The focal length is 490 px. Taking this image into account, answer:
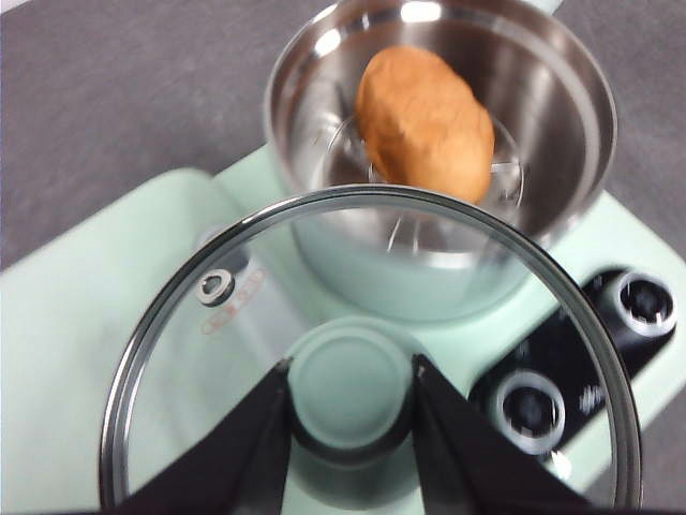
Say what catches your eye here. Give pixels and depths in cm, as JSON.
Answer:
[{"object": "orange-brown potato", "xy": [424, 120], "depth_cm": 22.2}]

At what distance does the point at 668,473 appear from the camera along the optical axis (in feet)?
0.936

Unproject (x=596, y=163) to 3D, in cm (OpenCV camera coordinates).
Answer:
(10.8, -4.2, 21.6)

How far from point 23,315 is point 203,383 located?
12.9 cm

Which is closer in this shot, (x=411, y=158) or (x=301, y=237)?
(x=411, y=158)

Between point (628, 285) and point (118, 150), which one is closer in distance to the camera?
point (628, 285)

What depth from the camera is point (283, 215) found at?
168 millimetres

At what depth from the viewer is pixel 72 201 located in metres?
0.367

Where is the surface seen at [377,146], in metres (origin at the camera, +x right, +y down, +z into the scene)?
(0.013, -0.055, 0.241)

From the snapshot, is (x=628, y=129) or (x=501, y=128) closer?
(x=501, y=128)

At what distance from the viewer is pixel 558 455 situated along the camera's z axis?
0.779ft

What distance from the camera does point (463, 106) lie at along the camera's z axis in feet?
0.738

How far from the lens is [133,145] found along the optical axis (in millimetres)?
387

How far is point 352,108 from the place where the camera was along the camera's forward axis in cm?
25.9

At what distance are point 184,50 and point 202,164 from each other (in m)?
0.122

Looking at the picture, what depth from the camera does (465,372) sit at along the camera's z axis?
0.833 feet

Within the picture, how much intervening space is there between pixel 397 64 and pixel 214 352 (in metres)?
0.157

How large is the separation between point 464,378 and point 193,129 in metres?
0.285
